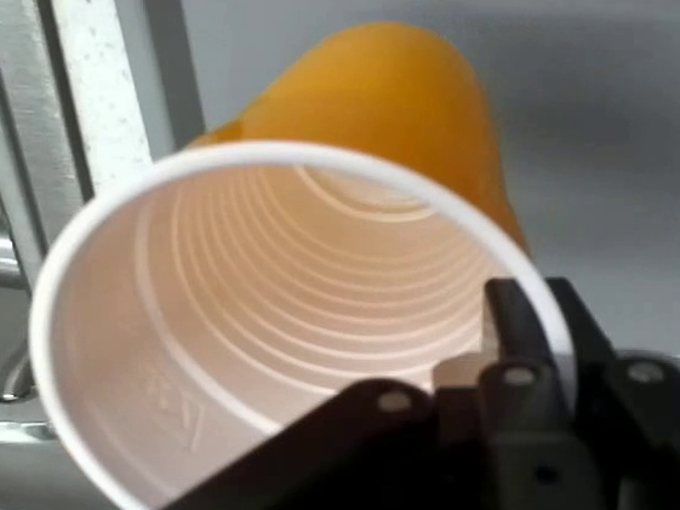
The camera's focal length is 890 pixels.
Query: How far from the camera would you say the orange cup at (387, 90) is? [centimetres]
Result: 15.9 centimetres
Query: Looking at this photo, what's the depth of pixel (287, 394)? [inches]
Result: 7.8 inches
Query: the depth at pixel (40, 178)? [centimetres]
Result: 40.1 centimetres
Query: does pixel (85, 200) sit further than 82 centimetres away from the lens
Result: no
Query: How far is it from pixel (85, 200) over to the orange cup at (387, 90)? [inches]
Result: 11.0 inches
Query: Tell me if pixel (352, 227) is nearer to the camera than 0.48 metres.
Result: yes
